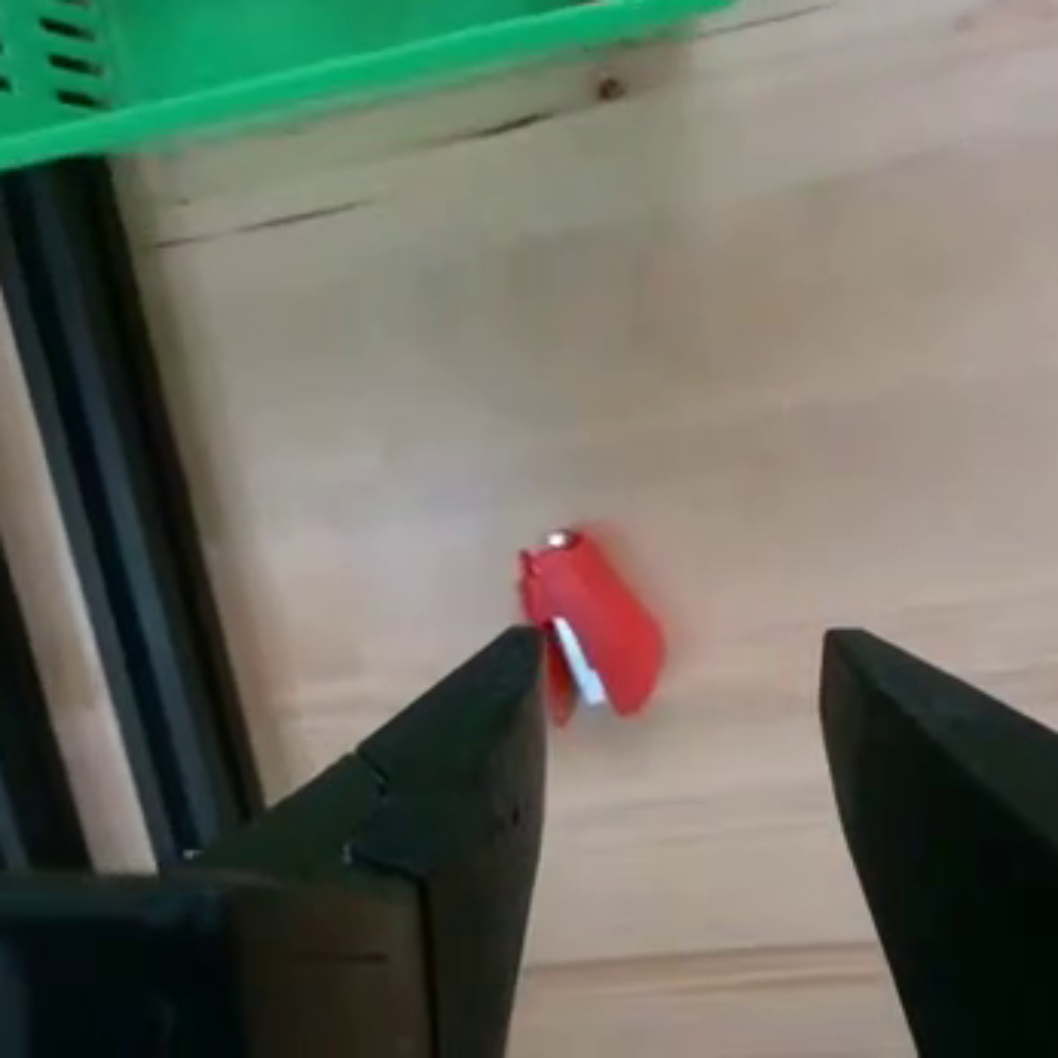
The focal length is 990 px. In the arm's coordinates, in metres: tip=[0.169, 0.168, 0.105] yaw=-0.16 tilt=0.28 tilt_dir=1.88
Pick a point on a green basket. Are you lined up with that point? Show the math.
Green basket: at (282, 32)
Spot straight below the gripper: (703, 556)
Error right in the image ≈ -0.089 m
Error up in the image ≈ 0.112 m
Image right, in the arm's axes = (cos(yaw), sin(yaw)) = (cos(-0.16), sin(-0.16)) = (0.987, -0.159)
Image up, in the arm's axes = (-sin(yaw), cos(yaw)) = (0.159, 0.987)
Move = error right × image right + error up × image up = -0.089 × (0.987, -0.159) + 0.112 × (0.159, 0.987) = (-0.070, 0.125) m
Goal = tip + move = (0.169, 0.168) + (-0.070, 0.125) = (0.099, 0.293) m
Length of the move = √((-0.070)² + 0.125²) = 0.143 m
Lined up (within 0.02 m)? 0.143 ≥ 0.02, so no
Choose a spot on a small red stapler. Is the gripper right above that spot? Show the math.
Small red stapler: at (591, 622)
Spot straight below the gripper: (703, 556)
Error right in the image ≈ -0.023 m
Error up in the image ≈ -0.012 m
Image right, in the arm's axes = (cos(yaw), sin(yaw)) = (cos(-0.16), sin(-0.16)) = (0.987, -0.159)
Image up, in the arm's axes = (-sin(yaw), cos(yaw)) = (0.159, 0.987)
Move = error right × image right + error up × image up = -0.023 × (0.987, -0.159) + (-0.012) × (0.159, 0.987) = (-0.025, -0.008) m
Goal = tip + move = (0.169, 0.168) + (-0.025, -0.008) = (0.144, 0.160) m
Length of the move = √((-0.025)² + (-0.008)²) = 0.026 m
Lined up (within 0.02 m)? 0.026 ≥ 0.02, so no
